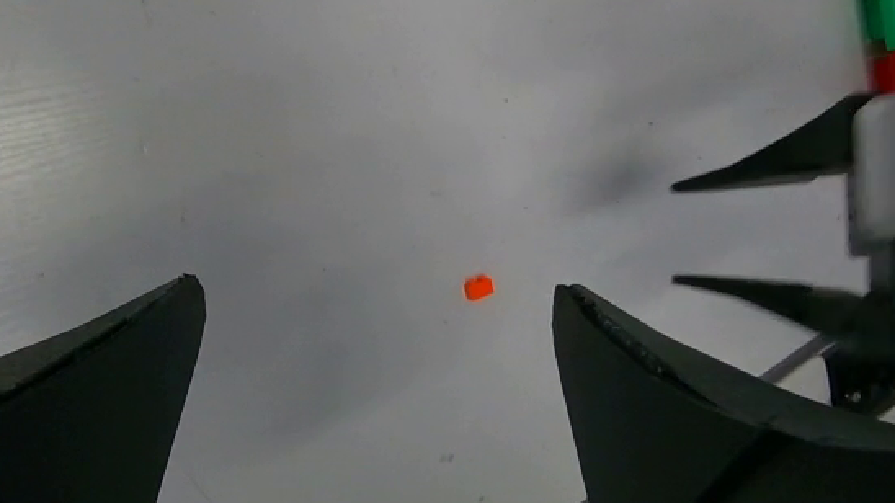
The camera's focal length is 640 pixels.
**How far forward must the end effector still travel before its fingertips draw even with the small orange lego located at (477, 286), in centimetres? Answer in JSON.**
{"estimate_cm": 13.7}

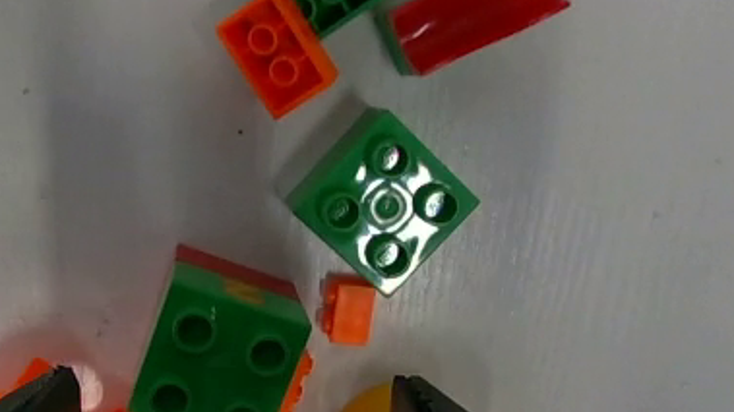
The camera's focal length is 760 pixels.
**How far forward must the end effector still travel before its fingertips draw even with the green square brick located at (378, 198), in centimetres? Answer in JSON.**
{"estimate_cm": 4.6}

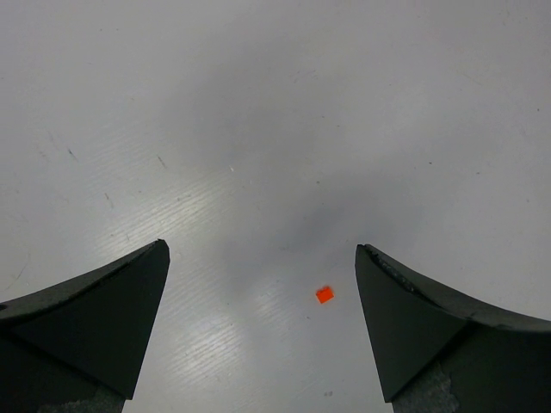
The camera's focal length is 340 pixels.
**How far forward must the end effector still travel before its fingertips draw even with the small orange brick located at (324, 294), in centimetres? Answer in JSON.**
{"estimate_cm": 7.4}

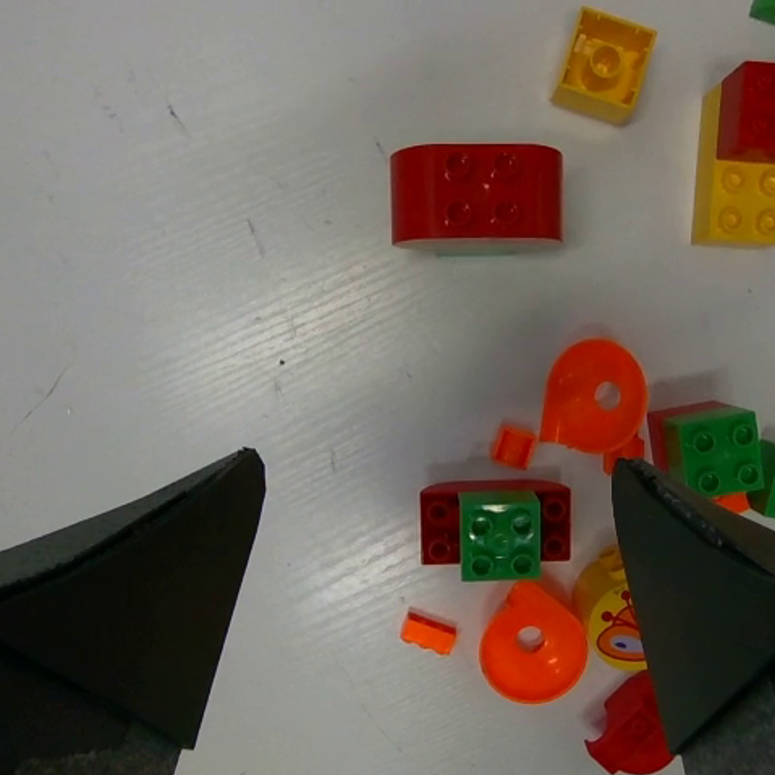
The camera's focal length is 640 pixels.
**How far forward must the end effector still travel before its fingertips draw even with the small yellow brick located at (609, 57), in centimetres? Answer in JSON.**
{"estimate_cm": 18.5}

